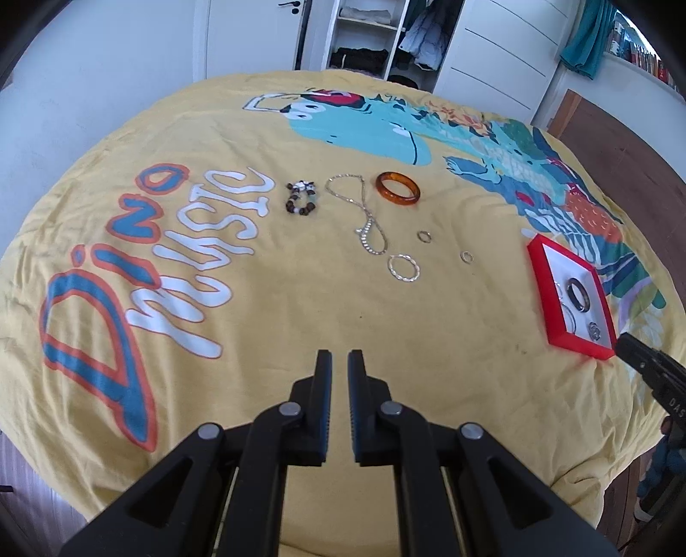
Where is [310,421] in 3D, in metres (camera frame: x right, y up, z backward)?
(-0.009, -0.041, -0.075)

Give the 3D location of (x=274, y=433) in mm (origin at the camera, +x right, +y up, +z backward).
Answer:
(-19, -41, -66)

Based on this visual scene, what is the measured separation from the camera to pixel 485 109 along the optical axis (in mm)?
1173

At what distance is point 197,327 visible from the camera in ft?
0.68

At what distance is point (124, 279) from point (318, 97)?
711mm

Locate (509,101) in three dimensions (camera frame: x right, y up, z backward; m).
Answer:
(1.082, 1.192, -1.082)

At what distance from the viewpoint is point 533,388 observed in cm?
23.9

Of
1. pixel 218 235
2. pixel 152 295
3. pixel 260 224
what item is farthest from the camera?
pixel 260 224

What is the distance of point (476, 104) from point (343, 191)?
152.3 centimetres

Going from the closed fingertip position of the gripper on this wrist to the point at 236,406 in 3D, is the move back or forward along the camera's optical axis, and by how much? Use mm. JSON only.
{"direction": "forward", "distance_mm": 51}

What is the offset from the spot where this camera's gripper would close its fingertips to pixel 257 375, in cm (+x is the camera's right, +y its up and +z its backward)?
(-6.8, -3.7, -7.1)

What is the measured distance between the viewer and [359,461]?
66 millimetres

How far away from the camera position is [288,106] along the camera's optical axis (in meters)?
0.55

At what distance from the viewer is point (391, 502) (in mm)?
158

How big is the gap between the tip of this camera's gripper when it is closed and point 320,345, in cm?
10.3

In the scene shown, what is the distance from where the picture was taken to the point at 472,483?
47mm

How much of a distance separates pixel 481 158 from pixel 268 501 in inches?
30.38

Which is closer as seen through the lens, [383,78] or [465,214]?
[465,214]

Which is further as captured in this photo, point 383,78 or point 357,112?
point 383,78

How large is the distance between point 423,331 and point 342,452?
0.476 ft

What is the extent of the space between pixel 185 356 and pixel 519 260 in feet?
1.56

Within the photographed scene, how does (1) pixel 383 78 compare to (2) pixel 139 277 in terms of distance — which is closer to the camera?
(2) pixel 139 277

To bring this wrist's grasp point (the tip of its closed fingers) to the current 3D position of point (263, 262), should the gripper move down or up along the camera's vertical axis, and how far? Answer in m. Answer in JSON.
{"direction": "up", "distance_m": 0.062}

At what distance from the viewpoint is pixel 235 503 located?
0.04 meters

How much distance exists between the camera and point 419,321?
0.873ft

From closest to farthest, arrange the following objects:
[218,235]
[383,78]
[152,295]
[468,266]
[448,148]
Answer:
[152,295] → [218,235] → [468,266] → [448,148] → [383,78]

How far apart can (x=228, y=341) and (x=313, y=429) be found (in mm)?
164
